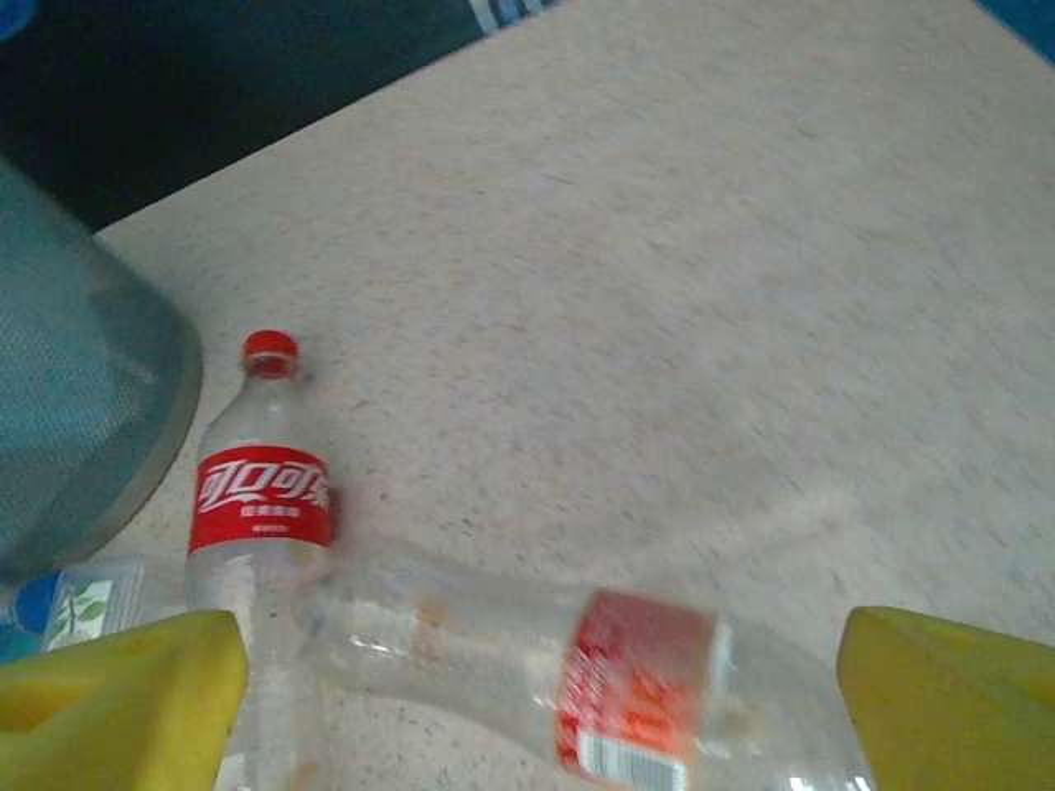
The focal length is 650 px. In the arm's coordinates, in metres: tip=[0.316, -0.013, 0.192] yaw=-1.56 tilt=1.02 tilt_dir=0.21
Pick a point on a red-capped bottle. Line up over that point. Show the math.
Red-capped bottle: at (261, 526)
Where the gripper would land: (664, 713)
Error right in the image ~ -0.166 m
Error up in the image ~ 0.079 m
Image right, in the arm's axes = (cos(yaw), sin(yaw)) = (cos(-1.56), sin(-1.56)) = (0.011, -1.000)
Image up, in the arm's axes = (-sin(yaw), cos(yaw)) = (1.000, 0.011)
Move = error right * image right + error up * image up = -0.166 * (0.011, -1.000) + 0.079 * (1.000, 0.011) = (0.077, 0.167) m
New position = tip + move = (0.316, -0.013) + (0.077, 0.167) = (0.393, 0.154) m
Distance to move = sqrt(0.077**2 + 0.167**2) = 0.184 m
Already lined up (within 0.02 m)? 0.184 >= 0.02, so no
